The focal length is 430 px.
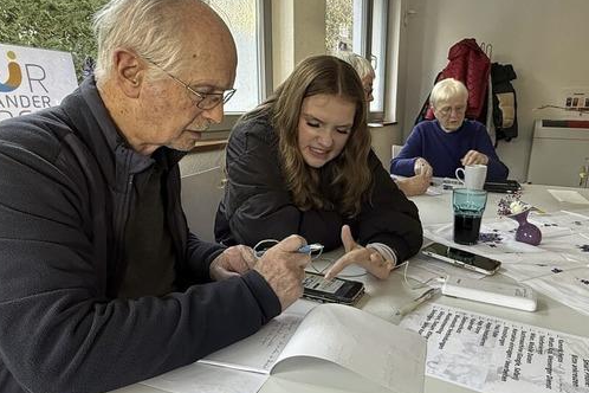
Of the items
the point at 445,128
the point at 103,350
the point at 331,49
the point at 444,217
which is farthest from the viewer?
the point at 331,49

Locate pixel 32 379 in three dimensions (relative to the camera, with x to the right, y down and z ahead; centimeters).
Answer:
(-32, 22, 54)

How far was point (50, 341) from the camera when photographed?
1.79 feet

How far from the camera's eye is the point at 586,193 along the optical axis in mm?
1907

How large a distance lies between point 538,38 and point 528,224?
4053 millimetres

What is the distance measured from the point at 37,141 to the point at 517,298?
87 centimetres

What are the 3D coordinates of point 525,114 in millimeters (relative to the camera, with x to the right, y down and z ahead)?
(2525, -896, 4566)

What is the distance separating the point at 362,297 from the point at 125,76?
603 millimetres

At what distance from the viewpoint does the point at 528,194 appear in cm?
190

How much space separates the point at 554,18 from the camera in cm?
432

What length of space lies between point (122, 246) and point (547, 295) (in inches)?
33.6

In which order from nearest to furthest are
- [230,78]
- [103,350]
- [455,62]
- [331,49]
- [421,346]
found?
1. [103,350]
2. [421,346]
3. [230,78]
4. [331,49]
5. [455,62]

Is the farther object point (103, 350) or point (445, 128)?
point (445, 128)

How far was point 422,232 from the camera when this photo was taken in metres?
1.20

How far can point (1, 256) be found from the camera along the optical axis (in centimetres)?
56

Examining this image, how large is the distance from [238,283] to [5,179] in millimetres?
350

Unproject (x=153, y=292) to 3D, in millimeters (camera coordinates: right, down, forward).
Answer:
(-299, 206, 934)

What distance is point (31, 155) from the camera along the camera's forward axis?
64 centimetres

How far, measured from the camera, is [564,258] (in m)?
1.10

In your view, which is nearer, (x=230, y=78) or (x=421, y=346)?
(x=421, y=346)

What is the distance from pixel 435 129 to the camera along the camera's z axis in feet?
8.46

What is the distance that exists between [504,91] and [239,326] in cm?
449

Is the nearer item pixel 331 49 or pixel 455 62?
pixel 331 49
